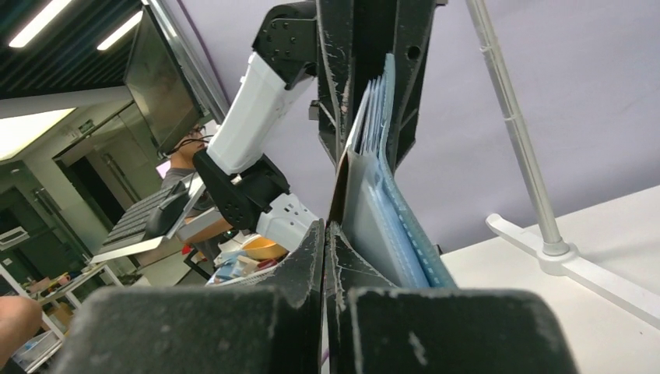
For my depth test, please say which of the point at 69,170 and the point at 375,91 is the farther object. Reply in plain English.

Probably the point at 69,170.

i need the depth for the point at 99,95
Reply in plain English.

4.22 meters.

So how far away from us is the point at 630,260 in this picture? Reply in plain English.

Maybe 0.48 meters.

